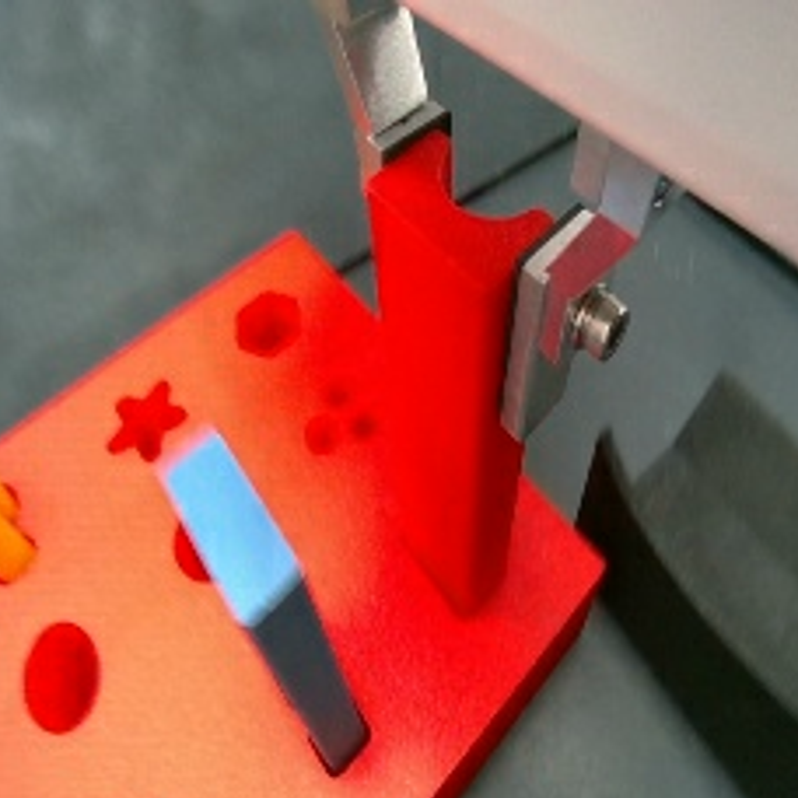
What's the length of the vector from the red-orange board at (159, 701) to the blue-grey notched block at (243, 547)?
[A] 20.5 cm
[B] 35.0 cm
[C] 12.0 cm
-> C
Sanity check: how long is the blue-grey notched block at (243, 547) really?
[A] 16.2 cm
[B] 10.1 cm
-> B
